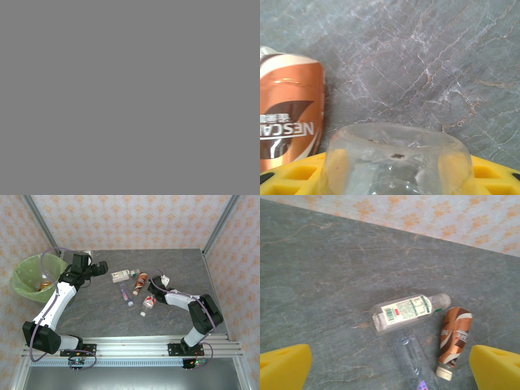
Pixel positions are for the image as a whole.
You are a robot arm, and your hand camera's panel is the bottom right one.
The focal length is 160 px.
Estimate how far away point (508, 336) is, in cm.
47.8
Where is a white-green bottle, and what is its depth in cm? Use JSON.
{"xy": [403, 312], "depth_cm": 32.0}
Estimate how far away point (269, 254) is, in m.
0.347
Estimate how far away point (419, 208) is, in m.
0.452
